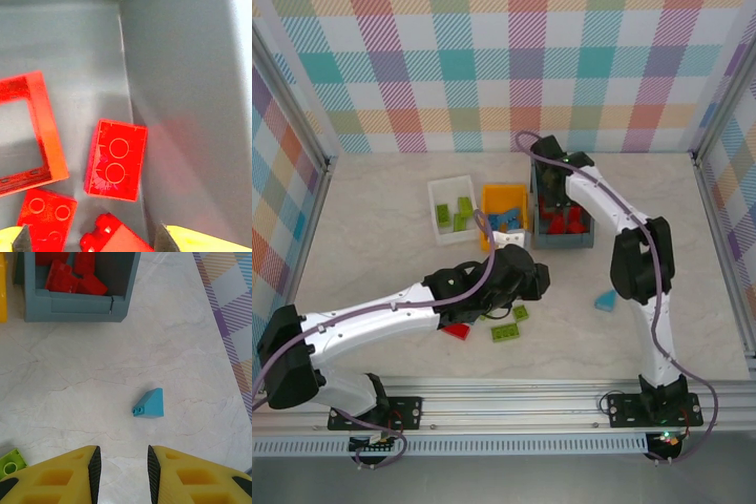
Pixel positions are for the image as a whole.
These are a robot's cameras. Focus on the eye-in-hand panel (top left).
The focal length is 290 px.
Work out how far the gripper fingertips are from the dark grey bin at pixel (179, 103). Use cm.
8.3 cm in a straight line.
